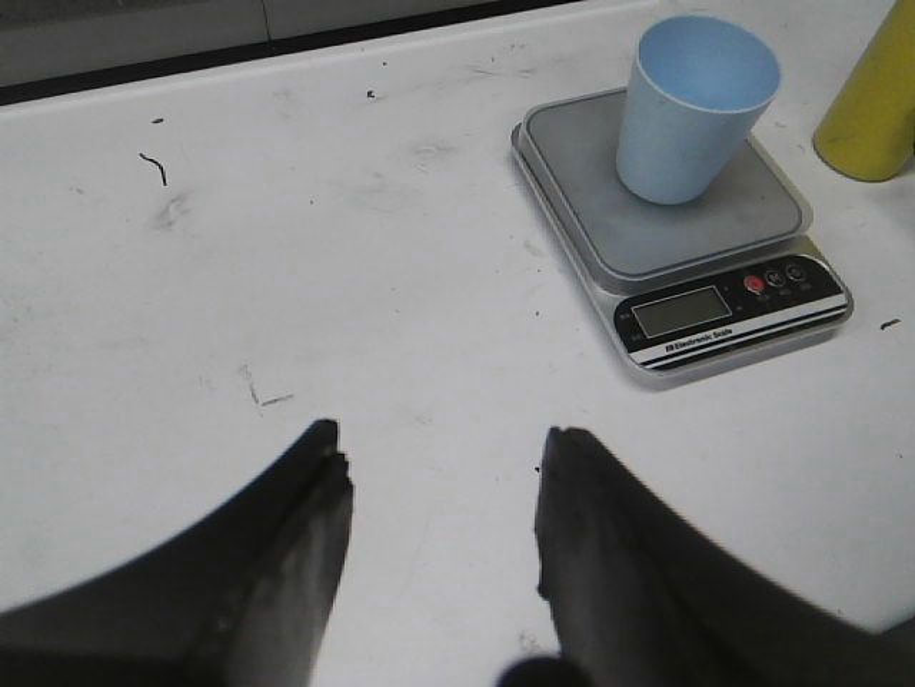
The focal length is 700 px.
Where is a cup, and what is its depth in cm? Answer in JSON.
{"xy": [694, 108], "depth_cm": 34.0}
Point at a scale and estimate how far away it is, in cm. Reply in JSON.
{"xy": [572, 231], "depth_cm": 41.2}
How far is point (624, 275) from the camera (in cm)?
39.0
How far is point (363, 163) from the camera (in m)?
0.472
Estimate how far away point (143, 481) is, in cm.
34.8
